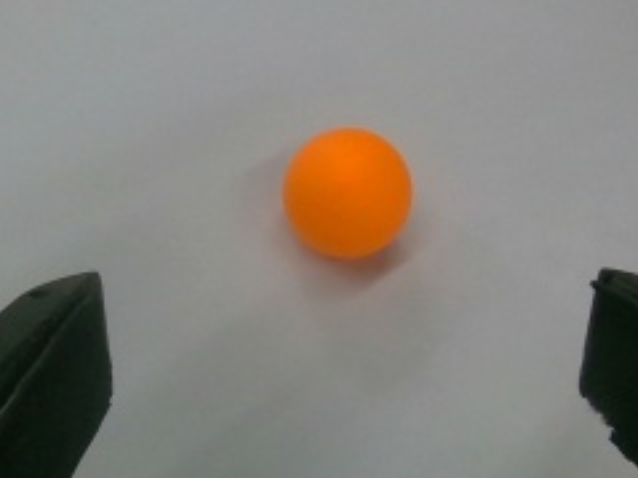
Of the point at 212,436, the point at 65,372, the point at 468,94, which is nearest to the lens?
the point at 65,372

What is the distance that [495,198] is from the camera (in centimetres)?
21.6

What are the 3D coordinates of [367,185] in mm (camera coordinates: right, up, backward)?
(14, 15, -168)

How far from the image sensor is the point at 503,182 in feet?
0.724

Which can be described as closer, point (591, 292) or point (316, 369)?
point (316, 369)

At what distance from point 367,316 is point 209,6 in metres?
0.155

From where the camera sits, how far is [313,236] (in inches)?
6.88

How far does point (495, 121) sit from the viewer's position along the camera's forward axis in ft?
0.779

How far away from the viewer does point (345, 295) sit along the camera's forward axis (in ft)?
0.611

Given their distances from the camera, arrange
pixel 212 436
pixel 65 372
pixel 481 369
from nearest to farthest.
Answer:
pixel 65 372, pixel 212 436, pixel 481 369

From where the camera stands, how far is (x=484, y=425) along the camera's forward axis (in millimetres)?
169

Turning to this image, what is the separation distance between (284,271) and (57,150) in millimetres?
92

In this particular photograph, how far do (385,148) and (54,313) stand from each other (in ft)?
0.382

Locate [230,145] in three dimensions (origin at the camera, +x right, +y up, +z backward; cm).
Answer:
(-3.2, 3.4, -21.3)

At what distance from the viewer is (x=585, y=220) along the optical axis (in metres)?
0.216

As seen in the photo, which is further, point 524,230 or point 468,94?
point 468,94

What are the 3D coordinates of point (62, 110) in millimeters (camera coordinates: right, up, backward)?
(-95, 47, -211)

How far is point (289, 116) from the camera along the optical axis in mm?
224

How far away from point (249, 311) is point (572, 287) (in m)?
0.109

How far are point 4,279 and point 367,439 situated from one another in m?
0.119

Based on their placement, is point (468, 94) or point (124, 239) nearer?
point (124, 239)

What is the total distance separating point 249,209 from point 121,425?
0.268ft

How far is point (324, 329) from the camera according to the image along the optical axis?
179mm
